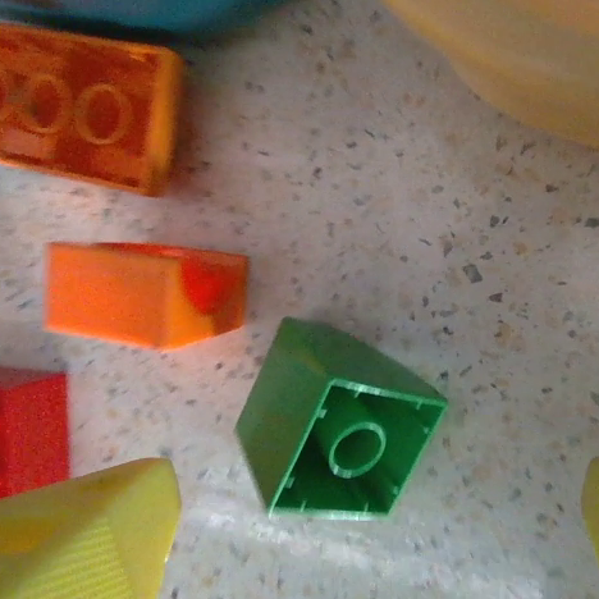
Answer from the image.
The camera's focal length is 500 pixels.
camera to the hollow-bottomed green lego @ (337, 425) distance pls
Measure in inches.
Estimated at 4.1 inches.
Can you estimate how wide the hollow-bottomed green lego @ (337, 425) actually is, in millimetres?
Maybe 42 millimetres.
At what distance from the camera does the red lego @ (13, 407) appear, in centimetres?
It's roughly 13.0 centimetres from the lens.
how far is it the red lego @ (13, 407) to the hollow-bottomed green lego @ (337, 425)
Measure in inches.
3.6 inches
